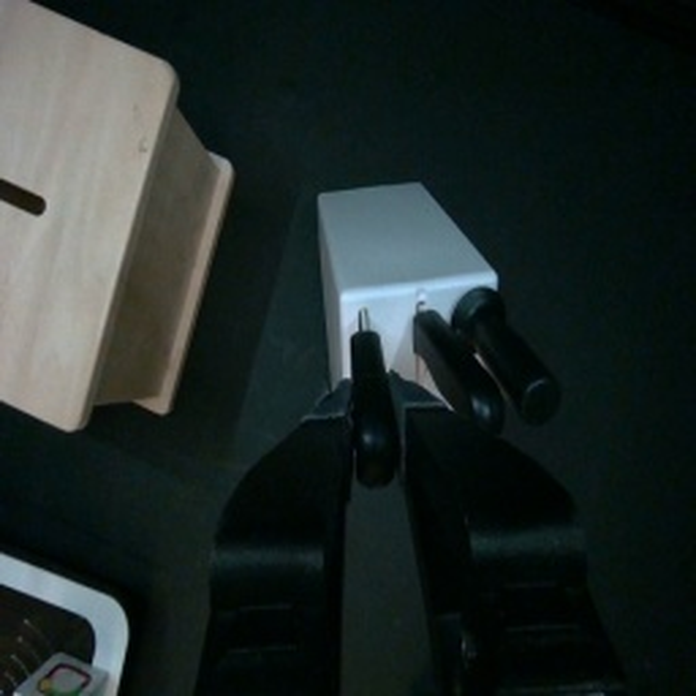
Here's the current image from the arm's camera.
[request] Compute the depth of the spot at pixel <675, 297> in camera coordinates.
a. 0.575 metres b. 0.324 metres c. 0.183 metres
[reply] b
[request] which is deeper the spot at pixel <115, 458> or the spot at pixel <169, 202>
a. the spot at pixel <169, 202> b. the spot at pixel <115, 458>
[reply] b
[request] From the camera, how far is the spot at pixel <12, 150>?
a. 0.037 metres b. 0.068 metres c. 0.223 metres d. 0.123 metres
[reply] c
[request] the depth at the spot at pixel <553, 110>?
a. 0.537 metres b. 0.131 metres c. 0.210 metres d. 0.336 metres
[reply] d
